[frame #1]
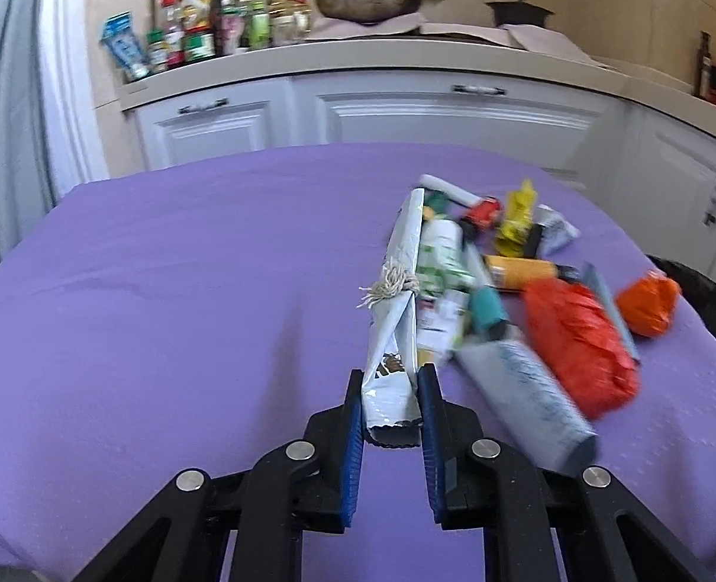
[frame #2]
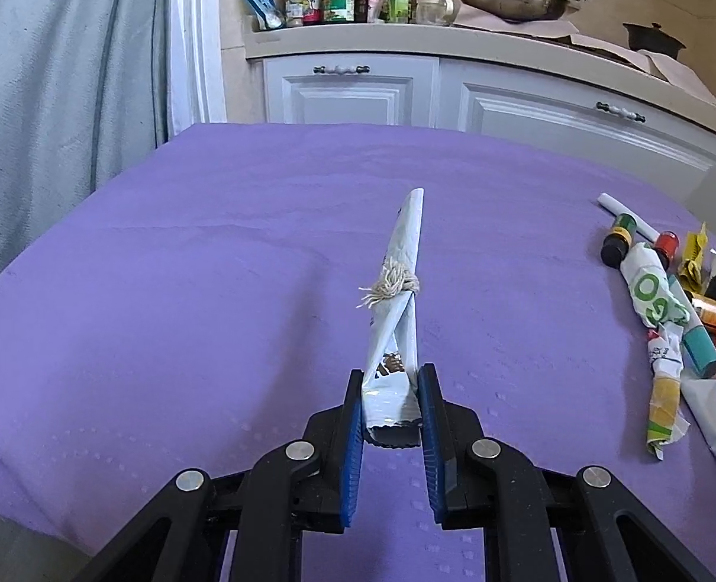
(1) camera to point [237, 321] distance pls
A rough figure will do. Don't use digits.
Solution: nineteen centimetres
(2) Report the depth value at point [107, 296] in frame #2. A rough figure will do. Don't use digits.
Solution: twenty-one centimetres
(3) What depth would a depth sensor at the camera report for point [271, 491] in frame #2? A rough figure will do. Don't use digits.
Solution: six centimetres
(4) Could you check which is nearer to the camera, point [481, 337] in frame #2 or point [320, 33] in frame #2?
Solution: point [481, 337] in frame #2
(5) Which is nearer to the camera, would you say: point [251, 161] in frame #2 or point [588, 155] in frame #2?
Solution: point [251, 161] in frame #2
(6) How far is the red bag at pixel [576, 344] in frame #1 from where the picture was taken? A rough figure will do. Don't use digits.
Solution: fifteen centimetres
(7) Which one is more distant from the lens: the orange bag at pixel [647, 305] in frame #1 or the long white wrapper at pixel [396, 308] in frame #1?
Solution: the orange bag
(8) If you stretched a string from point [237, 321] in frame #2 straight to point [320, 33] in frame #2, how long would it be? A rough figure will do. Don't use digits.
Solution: sixty-eight centimetres
